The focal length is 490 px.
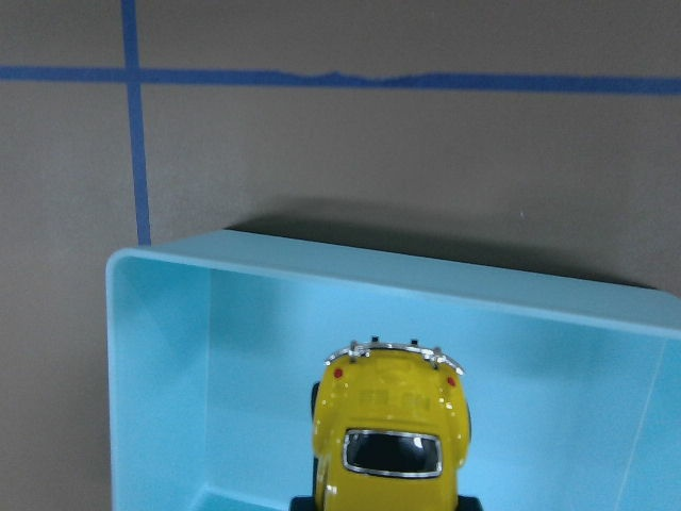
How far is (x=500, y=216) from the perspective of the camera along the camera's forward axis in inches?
11.87

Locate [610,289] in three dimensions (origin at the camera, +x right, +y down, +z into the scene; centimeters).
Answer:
(15.2, 2.0, 27.6)

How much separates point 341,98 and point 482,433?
0.785 feet

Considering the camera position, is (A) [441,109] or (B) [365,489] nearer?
(B) [365,489]

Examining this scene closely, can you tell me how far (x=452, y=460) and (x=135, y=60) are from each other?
1.007ft

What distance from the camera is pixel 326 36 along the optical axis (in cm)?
30.2

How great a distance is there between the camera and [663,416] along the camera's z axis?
0.29 m

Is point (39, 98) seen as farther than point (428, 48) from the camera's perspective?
Yes

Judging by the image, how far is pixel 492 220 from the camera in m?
0.30

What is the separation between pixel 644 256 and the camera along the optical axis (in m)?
0.29

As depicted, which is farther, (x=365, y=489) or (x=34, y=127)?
(x=34, y=127)

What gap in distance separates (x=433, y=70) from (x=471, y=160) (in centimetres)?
5.8

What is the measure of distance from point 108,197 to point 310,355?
0.594 feet

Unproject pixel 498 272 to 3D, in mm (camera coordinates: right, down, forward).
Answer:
(93, 11, 291)

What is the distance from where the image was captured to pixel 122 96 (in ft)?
1.08

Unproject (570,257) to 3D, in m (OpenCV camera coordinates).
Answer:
(0.140, 0.002, 0.299)

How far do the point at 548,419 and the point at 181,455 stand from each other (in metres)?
0.25

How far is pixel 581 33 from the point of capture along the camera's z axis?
0.28 meters

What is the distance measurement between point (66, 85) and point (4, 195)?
9.8cm

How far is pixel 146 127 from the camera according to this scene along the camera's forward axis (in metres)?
0.33

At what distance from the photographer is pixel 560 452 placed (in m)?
0.32

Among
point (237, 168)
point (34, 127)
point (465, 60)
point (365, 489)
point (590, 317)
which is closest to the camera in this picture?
point (365, 489)

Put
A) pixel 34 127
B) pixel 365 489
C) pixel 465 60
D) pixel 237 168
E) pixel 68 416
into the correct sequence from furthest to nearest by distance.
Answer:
pixel 68 416 > pixel 34 127 > pixel 237 168 > pixel 465 60 > pixel 365 489
